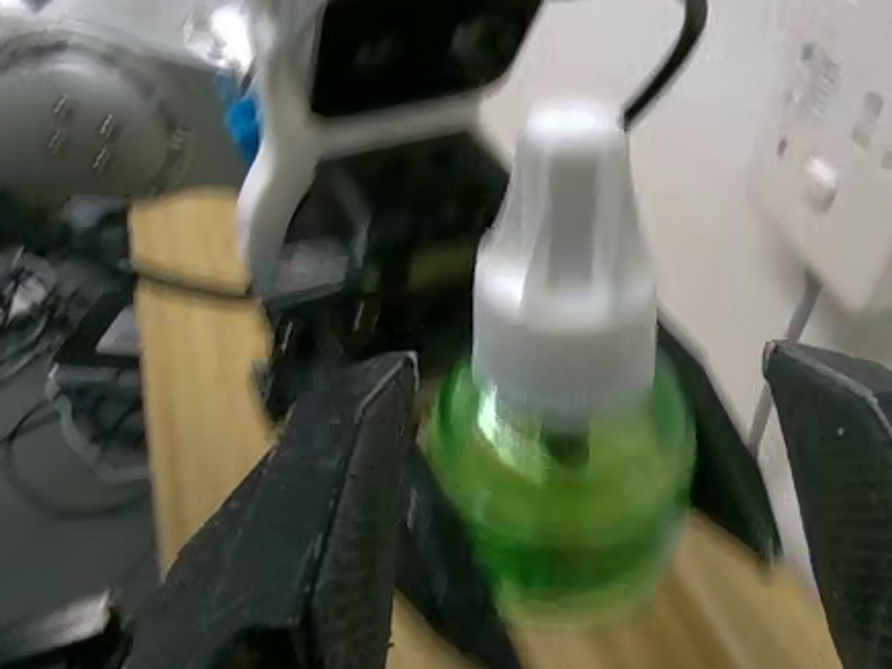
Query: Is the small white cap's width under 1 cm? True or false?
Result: false
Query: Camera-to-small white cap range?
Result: 9.7 cm
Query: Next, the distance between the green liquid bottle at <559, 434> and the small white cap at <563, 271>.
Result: 2.7 cm
